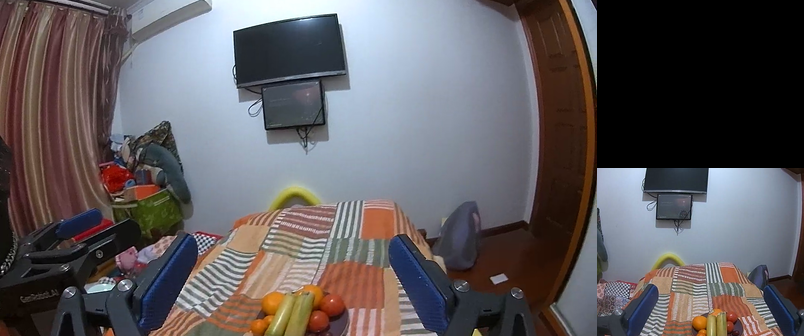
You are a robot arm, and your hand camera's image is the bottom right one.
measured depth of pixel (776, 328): 0.4 m
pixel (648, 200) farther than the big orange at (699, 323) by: 0.9 m
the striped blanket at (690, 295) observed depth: 0.6 m
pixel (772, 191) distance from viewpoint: 1.5 m
